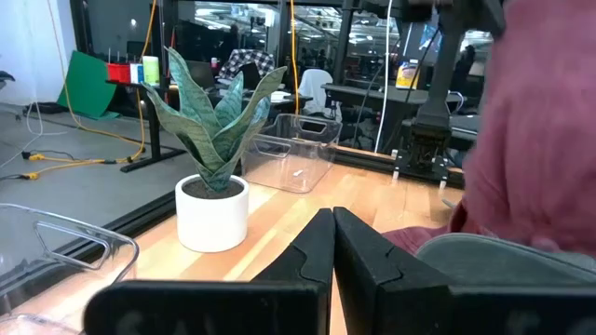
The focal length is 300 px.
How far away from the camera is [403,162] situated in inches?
28.80

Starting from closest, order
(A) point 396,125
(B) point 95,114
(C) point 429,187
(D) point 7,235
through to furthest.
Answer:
(D) point 7,235 < (C) point 429,187 < (A) point 396,125 < (B) point 95,114

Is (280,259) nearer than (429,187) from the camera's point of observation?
Yes

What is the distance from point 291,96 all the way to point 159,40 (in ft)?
6.42

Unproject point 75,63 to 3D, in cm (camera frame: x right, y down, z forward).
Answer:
(-281.3, -133.9, 372.9)

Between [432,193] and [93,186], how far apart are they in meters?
2.55

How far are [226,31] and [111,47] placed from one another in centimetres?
178.6

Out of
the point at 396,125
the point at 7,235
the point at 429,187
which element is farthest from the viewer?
the point at 396,125

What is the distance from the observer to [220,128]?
0.36 m

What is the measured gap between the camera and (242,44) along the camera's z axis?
3959 mm

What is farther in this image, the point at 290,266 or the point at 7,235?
the point at 7,235

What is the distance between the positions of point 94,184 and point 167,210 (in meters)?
2.38

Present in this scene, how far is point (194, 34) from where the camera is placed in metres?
3.84

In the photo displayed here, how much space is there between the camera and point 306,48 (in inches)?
158.90

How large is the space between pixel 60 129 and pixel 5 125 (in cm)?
56.8

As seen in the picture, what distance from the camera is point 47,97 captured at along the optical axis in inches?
152.00

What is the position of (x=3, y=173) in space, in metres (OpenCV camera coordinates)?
(-2.376, 0.023, 2.385)

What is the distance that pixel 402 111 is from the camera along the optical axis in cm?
108.6

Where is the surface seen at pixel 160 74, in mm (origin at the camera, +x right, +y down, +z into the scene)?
(-1095, -749, 2342)

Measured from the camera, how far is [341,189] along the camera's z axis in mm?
622

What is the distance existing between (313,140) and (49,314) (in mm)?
571

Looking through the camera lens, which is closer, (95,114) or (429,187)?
(429,187)

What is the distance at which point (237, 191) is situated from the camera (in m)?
0.42
